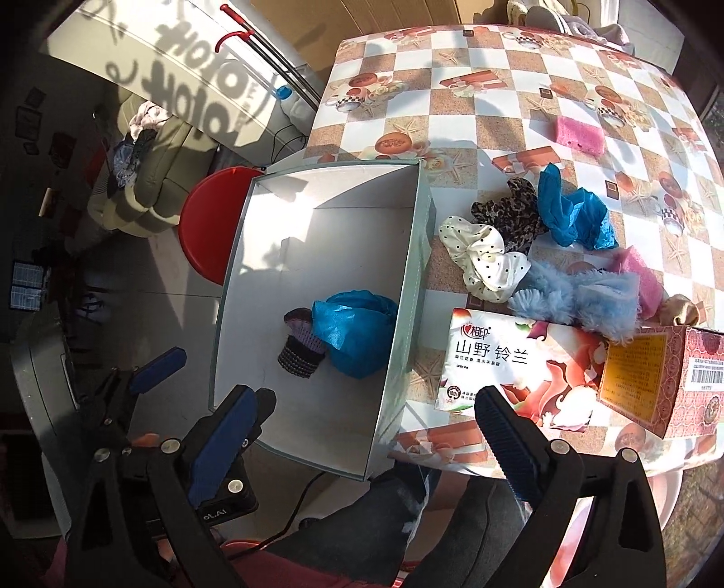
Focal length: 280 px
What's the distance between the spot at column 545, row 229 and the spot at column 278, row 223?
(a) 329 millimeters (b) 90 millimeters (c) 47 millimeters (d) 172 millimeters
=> a
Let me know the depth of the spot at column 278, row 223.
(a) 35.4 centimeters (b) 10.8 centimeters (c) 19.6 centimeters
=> a
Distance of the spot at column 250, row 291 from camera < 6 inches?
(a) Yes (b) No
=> b
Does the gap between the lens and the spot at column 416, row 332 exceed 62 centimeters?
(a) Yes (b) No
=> b
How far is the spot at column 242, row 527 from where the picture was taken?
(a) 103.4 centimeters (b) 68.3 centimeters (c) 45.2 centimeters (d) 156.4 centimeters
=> a
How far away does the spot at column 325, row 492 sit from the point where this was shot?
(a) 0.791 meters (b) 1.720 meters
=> a
